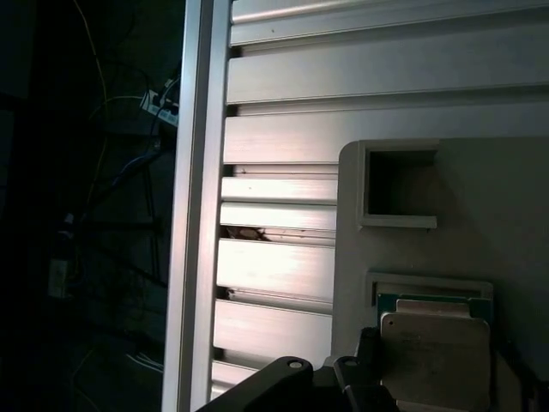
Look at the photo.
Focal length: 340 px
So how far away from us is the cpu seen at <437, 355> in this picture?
143 mm
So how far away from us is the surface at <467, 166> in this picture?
181 mm
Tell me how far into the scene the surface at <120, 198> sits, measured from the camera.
1264 mm
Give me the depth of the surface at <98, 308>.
1272 mm
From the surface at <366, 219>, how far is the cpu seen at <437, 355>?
69 mm
